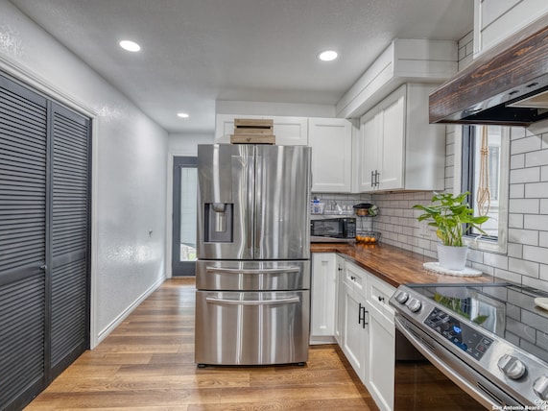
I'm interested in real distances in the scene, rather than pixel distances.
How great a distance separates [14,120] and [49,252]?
0.87 metres

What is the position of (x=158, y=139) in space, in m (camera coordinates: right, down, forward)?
(-1.71, -0.98, 4.47)

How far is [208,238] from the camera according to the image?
2.39 m

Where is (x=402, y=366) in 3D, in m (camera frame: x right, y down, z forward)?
(0.57, 0.71, 1.35)

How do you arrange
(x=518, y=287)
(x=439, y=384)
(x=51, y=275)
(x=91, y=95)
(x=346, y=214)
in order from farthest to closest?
(x=346, y=214)
(x=91, y=95)
(x=51, y=275)
(x=518, y=287)
(x=439, y=384)

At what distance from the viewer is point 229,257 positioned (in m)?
2.37

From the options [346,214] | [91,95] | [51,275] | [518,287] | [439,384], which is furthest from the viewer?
[346,214]

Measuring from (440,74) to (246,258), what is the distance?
1915 mm

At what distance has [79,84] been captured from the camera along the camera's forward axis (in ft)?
7.79

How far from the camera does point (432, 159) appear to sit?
7.28 ft

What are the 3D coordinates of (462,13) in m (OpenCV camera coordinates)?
(1.11, -1.13, 1.82)

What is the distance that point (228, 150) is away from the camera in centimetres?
234

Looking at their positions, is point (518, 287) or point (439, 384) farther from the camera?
point (518, 287)

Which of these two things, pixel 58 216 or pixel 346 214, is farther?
pixel 346 214

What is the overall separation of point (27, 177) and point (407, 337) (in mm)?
2276

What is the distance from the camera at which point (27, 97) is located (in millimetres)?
1824

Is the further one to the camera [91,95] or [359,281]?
[91,95]

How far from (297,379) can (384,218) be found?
1711 millimetres

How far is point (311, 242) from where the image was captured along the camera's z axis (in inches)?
117

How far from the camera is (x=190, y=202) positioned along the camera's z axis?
200 inches

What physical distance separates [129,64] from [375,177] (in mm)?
2279

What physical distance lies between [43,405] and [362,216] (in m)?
3.01

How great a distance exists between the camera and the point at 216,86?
290 cm
